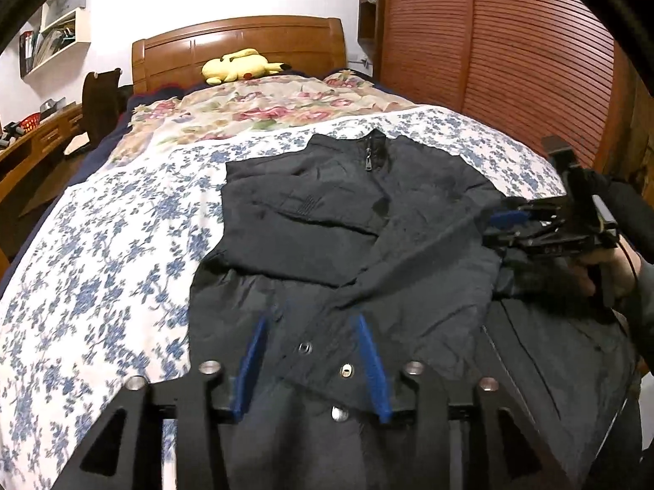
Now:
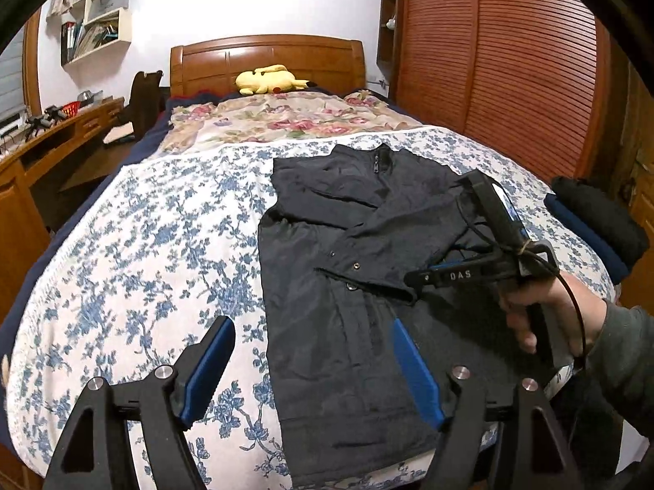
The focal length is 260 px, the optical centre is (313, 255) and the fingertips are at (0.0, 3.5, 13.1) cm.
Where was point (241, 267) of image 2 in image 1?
[169, 366]
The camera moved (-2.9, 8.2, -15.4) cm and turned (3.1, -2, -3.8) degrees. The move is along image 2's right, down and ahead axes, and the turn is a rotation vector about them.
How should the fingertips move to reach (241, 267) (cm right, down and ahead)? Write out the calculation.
Same point in image 1: (169, 366)
Lens distortion: too large to triangulate
Depth ≈ 33.7 cm
Right of the camera ≈ -9.5 cm
Down from the camera ≈ 1.6 cm
Offset = (right, down, depth) - fingertips = (-9.5, 1.6, 33.7) - (0.0, 3.5, 13.1) = (-9.5, -1.9, 20.6) cm
Between the fingers? no
